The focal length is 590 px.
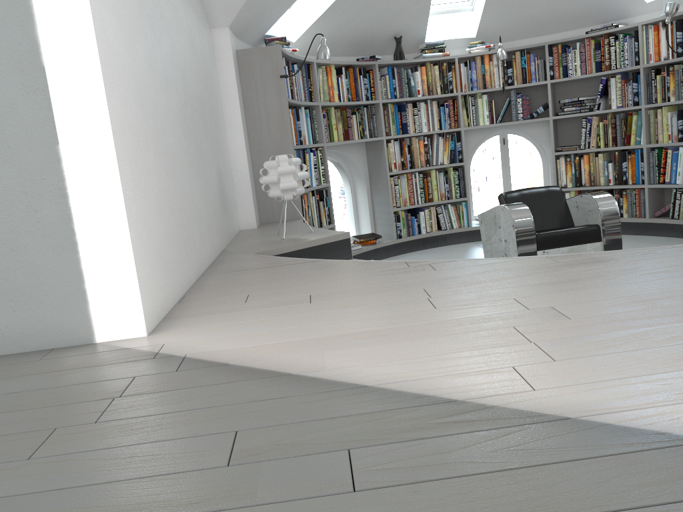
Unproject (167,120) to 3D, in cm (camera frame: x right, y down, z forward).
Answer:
(-75, -51, 255)

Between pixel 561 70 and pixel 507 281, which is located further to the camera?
pixel 561 70

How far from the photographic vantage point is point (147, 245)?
2031 mm

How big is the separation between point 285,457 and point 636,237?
5755 mm

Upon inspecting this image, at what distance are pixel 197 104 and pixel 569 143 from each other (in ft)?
15.2

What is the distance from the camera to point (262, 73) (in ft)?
15.0

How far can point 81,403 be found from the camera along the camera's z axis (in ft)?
4.59

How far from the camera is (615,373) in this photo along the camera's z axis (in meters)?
1.21

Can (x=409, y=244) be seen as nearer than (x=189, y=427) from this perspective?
No

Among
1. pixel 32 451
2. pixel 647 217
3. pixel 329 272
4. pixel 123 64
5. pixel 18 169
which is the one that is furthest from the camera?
pixel 647 217

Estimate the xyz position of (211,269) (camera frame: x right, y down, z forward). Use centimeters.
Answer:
(-65, 16, 296)

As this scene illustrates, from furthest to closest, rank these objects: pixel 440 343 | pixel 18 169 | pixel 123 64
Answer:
pixel 123 64 → pixel 18 169 → pixel 440 343

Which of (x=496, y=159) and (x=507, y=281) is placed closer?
(x=507, y=281)

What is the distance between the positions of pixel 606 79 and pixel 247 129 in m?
3.73

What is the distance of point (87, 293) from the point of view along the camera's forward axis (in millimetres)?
1870

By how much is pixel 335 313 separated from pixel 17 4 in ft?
4.36

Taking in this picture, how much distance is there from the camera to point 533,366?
130 centimetres

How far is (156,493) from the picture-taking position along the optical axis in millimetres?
971

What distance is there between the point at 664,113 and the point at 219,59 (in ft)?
13.6

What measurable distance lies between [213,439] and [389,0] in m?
5.43

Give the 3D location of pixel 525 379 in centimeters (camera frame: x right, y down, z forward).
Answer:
(39, 30, 124)

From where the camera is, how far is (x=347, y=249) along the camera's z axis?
3712 millimetres

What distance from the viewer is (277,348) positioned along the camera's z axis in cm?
163
